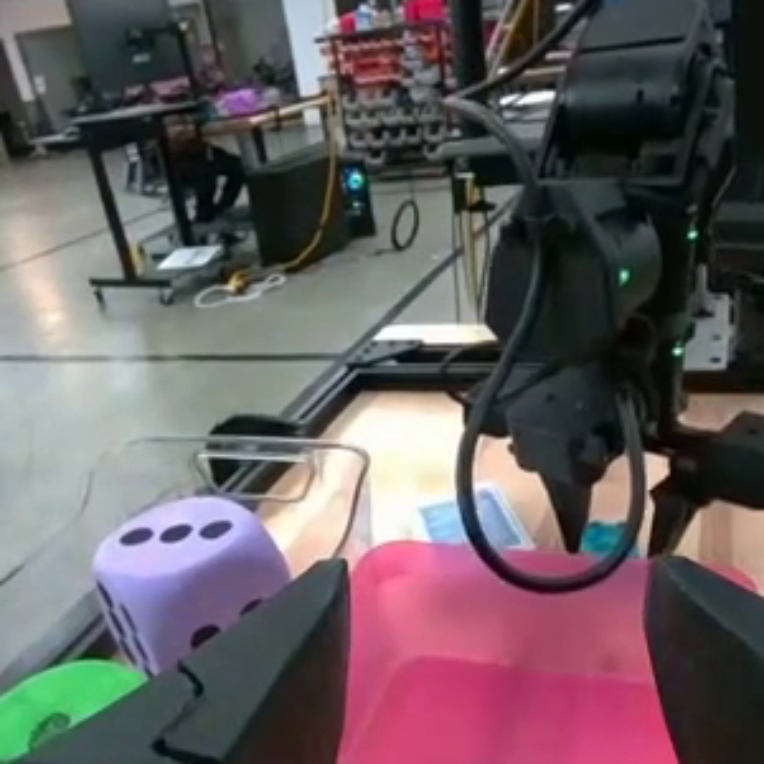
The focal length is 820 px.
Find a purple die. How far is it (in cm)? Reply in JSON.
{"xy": [194, 562], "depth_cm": 39.8}
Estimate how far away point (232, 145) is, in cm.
512.1
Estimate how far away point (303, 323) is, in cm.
374.5
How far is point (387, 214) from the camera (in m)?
5.246
